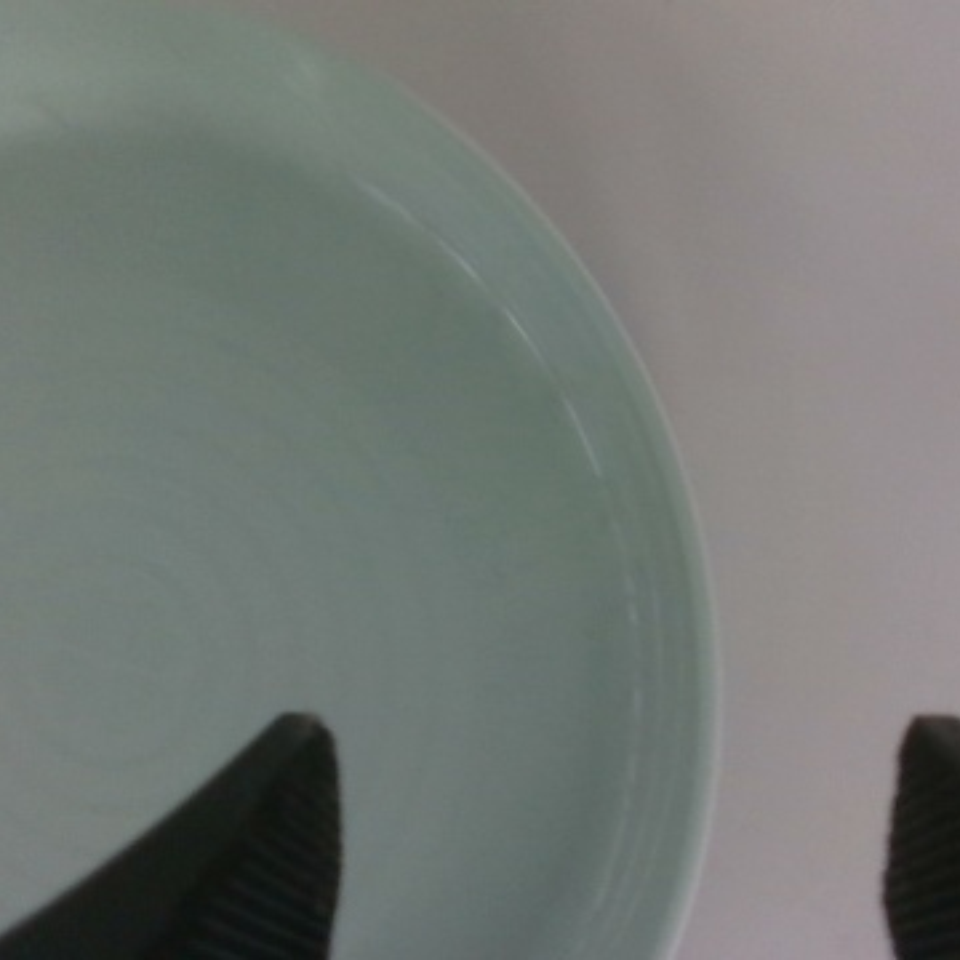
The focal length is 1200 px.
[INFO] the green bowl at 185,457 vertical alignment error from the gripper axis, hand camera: 12 mm up
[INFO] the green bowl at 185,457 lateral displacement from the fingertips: 61 mm left
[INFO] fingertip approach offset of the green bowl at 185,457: 73 mm
